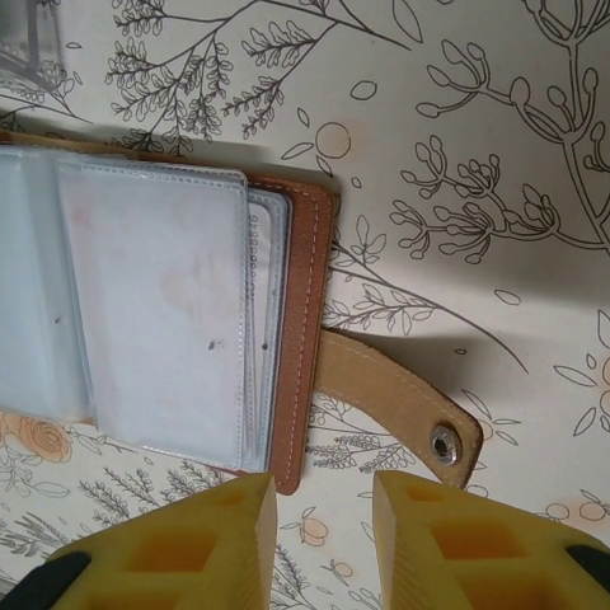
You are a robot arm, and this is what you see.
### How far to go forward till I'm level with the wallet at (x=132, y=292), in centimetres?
Roughly 6.5 centimetres.

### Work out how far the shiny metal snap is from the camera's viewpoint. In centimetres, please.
Maybe 12.0 centimetres.

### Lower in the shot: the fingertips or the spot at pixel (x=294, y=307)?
The fingertips are lower in the shot.

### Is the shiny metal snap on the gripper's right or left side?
Right for the shiny metal snap.

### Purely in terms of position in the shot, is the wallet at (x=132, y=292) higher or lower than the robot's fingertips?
In the shot, the wallet at (x=132, y=292) appears higher than the robot's fingertips.

